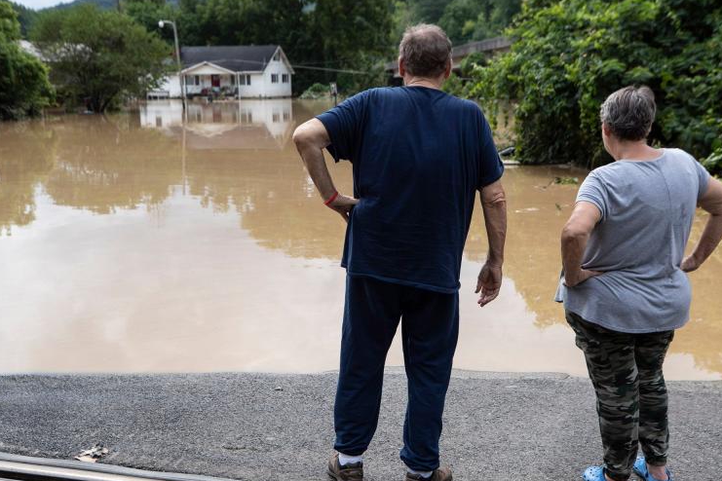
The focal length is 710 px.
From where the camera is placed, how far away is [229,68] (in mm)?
65591

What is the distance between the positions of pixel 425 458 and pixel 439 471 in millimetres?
148

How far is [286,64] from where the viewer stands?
6919 centimetres

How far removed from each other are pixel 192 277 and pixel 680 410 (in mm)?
5279

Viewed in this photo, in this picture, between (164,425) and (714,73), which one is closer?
(164,425)

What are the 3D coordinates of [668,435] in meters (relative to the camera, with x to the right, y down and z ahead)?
(1.44, 0.92, 3.30)

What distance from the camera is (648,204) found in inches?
109

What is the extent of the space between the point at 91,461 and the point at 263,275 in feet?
14.9

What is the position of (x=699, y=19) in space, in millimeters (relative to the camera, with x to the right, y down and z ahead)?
(6091, -3974, 12851)

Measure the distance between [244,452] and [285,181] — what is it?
11.4 m

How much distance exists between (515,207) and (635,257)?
28.5ft

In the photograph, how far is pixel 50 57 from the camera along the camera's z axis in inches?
1558

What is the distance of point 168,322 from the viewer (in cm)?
621

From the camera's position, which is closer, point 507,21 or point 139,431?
point 139,431

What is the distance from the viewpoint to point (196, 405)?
3.85m

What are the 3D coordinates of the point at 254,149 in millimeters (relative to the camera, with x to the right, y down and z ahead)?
(-3072, -2633, 20701)

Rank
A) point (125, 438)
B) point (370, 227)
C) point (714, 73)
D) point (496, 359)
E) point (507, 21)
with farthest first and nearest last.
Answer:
point (507, 21), point (714, 73), point (496, 359), point (125, 438), point (370, 227)

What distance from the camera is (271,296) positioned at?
6964 mm

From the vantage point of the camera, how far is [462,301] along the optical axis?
679 cm

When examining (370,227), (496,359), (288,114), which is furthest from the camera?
(288,114)

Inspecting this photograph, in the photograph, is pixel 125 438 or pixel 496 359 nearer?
pixel 125 438

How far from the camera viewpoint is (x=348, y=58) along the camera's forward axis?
6745cm

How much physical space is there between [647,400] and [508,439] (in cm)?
76
